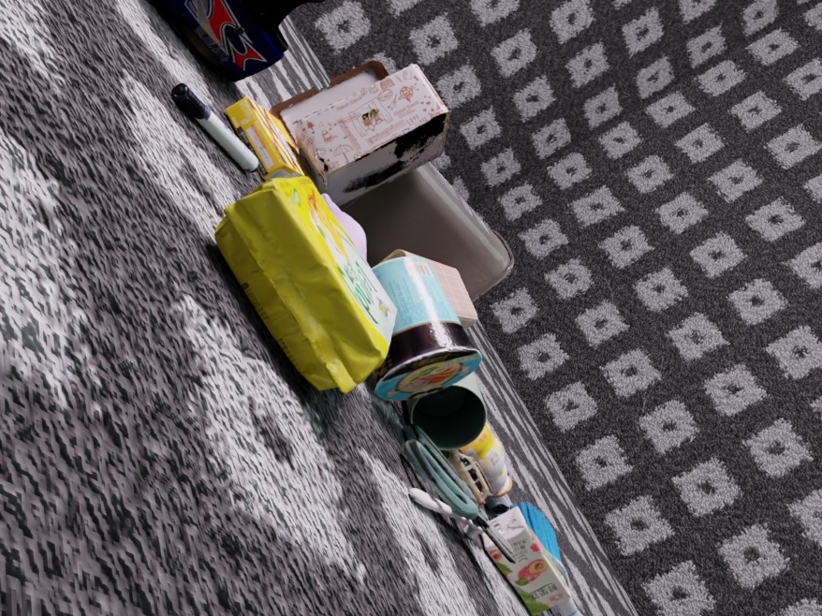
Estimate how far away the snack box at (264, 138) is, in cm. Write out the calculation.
Edges: (243, 98), (288, 177)
Physical span ≈ 10.5 cm
Span in the image = sqrt((288 - 243)^2 + (177 - 98)^2) = 91 px
Focal length ≈ 860 px
Distance = focal length * physical span / span in the image = 860 * 10.5 / 91 = 99.2 cm
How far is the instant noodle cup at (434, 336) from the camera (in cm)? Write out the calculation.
Edges: (405, 252), (405, 400)
Physical span ≈ 15.0 cm
Span in the image = 400 - 252 = 148 px
Distance = focal length * physical span / span in the image = 860 * 15.0 / 148 = 87.2 cm
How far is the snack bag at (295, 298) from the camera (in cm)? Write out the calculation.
Edges: (248, 193), (369, 376)
Physical span ≈ 18.0 cm
Span in the image = sqrt((369 - 248)^2 + (376 - 193)^2) = 219 px
Distance = focal length * physical span / span in the image = 860 * 18.0 / 219 = 70.7 cm
